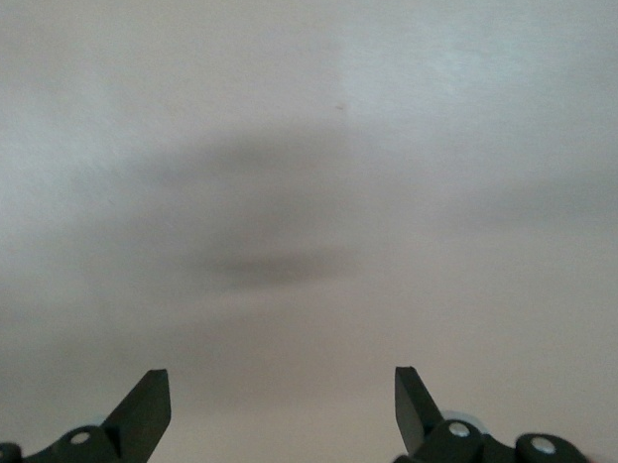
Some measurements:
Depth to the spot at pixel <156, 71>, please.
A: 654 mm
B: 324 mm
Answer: B
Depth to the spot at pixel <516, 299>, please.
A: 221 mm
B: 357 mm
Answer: B
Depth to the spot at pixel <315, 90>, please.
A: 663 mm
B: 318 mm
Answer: B
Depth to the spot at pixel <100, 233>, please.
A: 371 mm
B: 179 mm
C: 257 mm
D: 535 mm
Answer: A
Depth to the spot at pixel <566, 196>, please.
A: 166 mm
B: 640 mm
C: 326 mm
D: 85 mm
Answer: C
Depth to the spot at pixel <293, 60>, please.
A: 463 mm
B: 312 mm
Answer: B
